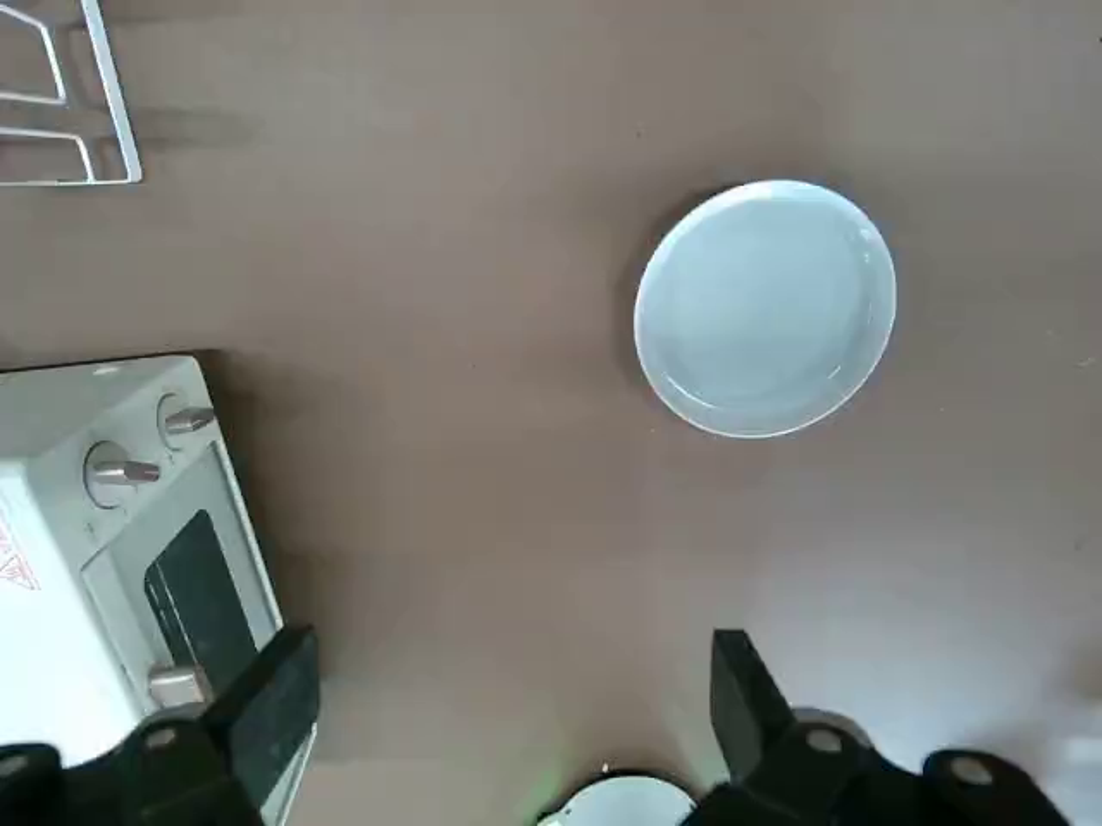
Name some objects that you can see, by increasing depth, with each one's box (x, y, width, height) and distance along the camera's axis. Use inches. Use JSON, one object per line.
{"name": "white toaster oven", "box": [0, 356, 282, 410], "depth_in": 14.8}
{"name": "white wire rack", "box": [0, 0, 143, 186], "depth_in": 17.0}
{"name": "white round object", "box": [634, 181, 261, 258], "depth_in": 19.0}

